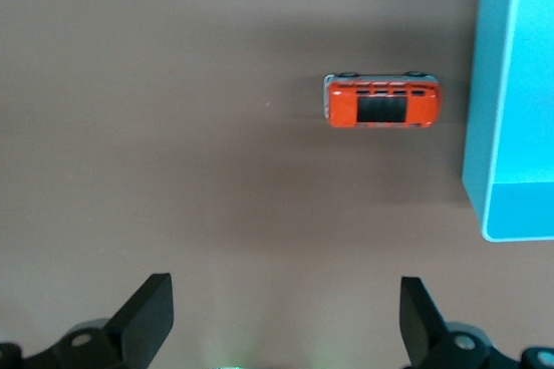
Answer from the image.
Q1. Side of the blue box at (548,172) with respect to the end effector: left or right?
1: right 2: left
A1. 1

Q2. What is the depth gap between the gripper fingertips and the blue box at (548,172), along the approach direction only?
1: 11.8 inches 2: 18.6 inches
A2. 1

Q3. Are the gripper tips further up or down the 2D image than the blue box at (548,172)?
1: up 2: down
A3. 2

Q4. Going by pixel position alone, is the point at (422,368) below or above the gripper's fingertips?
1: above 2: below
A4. 2

